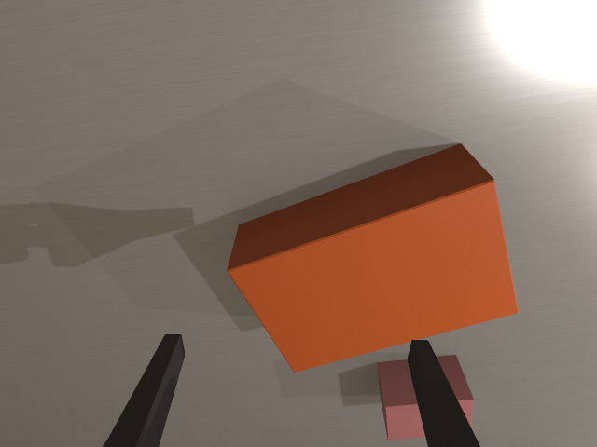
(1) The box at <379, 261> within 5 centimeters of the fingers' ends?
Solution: No.
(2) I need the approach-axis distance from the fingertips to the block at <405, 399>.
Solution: 9.0 centimeters.
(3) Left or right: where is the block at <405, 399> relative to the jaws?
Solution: Right.
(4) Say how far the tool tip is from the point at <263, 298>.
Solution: 9.1 centimeters.
